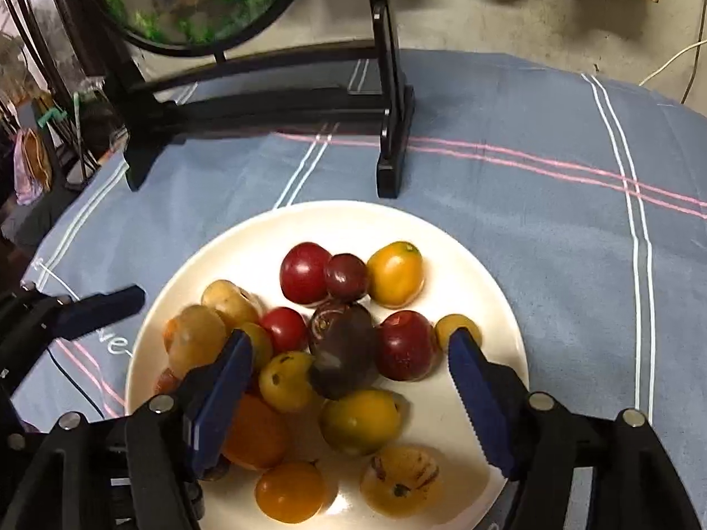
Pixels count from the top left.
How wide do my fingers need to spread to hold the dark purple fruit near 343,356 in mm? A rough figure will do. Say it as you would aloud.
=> Forty-one millimetres
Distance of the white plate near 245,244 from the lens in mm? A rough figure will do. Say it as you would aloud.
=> Two hundred fifty-five millimetres
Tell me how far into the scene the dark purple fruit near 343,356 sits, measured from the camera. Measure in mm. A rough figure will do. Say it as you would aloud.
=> One hundred sixty-five millimetres
